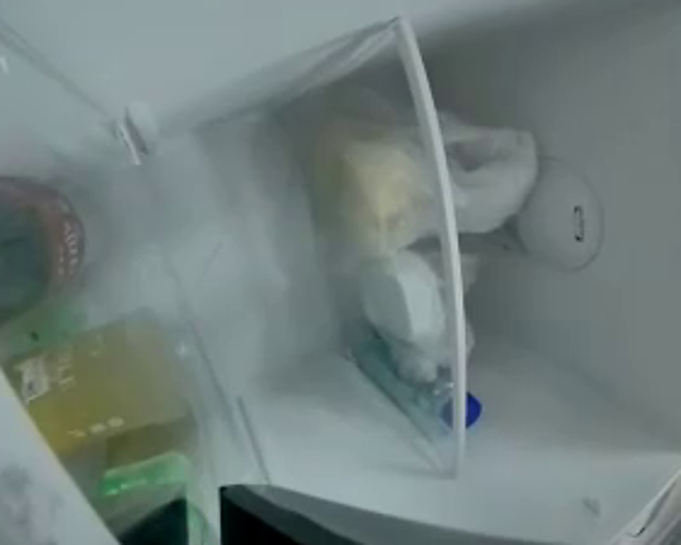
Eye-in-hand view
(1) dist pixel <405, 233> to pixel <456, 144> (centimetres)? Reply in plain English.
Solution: Pixel <405, 233> and pixel <456, 144> sit about 11.0 centimetres from each other.
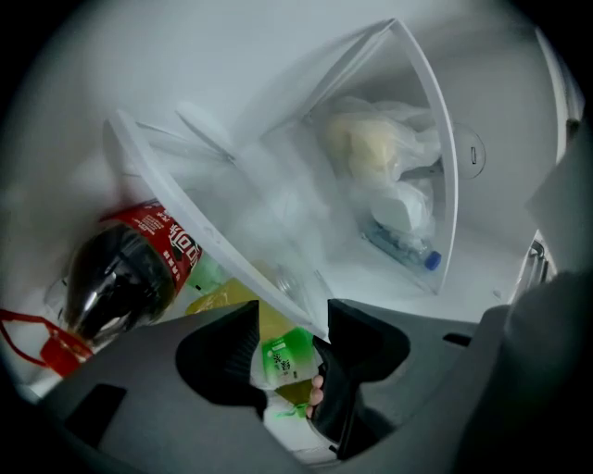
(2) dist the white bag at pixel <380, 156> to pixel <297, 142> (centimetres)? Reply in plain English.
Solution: The white bag at pixel <380, 156> and pixel <297, 142> sit about 19.7 centimetres from each other.
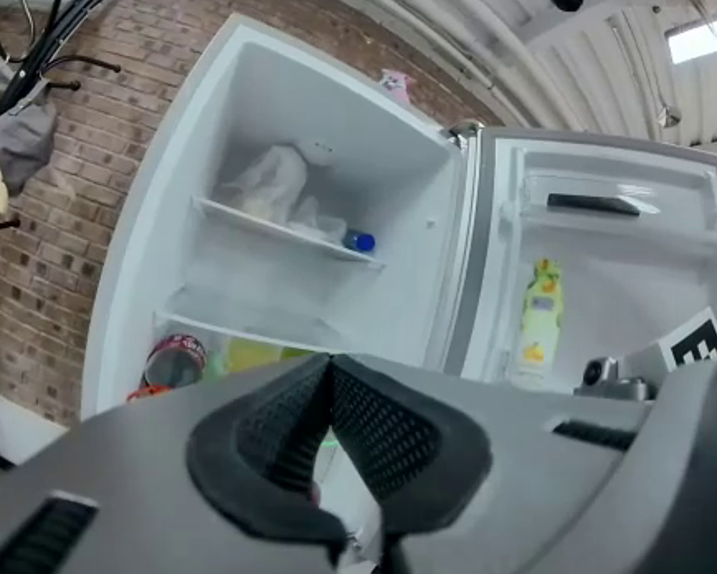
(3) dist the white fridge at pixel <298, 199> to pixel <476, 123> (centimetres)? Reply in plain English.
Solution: The white fridge at pixel <298, 199> and pixel <476, 123> sit about 43.2 centimetres from each other.
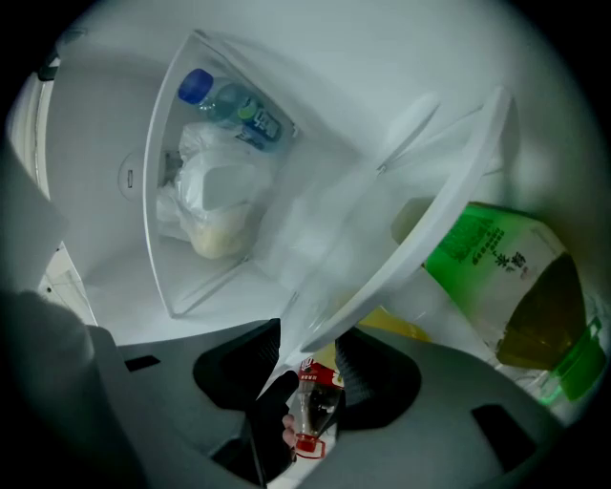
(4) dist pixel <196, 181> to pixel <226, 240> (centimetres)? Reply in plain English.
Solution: Pixel <196, 181> and pixel <226, 240> sit about 15.6 centimetres from each other.
